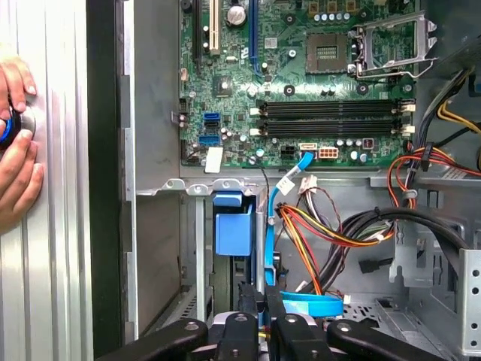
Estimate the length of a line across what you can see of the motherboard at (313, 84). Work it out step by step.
Real size ≈ 24.8 cm
Opposite edges: (179, 84), (414, 84)
Apparent size = 414 − 179 = 235 px
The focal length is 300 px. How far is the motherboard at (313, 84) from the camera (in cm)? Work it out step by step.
Distance from the camera = focal length × real size ÷ apparent size = 300 × 24.8 ÷ 235 = 31.7 cm
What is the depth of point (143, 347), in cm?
9.2
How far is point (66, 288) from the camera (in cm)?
37.9
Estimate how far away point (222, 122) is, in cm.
32.7
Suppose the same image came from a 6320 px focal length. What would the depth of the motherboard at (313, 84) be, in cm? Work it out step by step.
Distance from the camera = focal length × real size ÷ apparent size = 6320 × 24.8 ÷ 235 = 667.0 cm
